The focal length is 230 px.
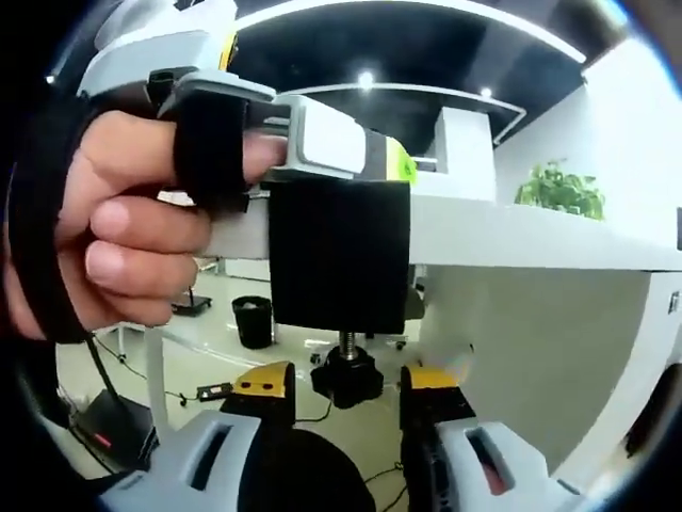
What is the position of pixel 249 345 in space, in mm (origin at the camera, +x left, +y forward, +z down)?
(674, 1311, 590)

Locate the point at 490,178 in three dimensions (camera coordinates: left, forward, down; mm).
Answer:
(-2010, 2643, -1120)

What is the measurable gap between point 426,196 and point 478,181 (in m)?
3.309

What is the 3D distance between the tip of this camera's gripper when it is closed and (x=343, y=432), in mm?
826

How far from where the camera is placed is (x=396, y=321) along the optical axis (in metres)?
0.073

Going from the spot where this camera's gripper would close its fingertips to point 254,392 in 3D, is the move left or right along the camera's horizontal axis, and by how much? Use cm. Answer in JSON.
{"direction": "left", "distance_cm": 4.9}

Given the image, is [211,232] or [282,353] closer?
[211,232]

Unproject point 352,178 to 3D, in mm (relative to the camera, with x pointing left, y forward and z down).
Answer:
(0, 75, -27)

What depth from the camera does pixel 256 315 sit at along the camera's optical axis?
129.7 centimetres

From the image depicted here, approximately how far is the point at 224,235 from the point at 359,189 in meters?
0.056

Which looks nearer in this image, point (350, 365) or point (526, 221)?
point (526, 221)

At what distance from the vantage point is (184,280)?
0.220 ft

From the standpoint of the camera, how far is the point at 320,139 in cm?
6.0

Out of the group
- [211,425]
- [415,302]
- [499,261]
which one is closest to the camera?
[211,425]

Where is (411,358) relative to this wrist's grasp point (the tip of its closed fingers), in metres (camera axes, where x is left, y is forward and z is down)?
(-0.344, 1.056, 0.542)

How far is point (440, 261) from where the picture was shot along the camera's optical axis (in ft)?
0.230

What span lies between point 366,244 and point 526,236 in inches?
2.36

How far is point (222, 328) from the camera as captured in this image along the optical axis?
5.001 feet

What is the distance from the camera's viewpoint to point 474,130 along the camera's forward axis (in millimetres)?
2599

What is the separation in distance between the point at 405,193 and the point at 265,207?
49 millimetres

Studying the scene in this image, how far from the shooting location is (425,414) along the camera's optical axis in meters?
0.060

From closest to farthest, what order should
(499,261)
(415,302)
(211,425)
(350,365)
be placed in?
(211,425), (499,261), (350,365), (415,302)

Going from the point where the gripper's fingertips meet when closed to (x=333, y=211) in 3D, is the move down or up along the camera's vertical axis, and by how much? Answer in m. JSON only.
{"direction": "up", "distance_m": 0.069}

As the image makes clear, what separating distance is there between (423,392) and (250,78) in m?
3.806

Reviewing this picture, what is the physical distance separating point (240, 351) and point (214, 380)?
1.143ft

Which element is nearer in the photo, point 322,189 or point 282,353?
point 322,189

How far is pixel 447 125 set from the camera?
8.659ft
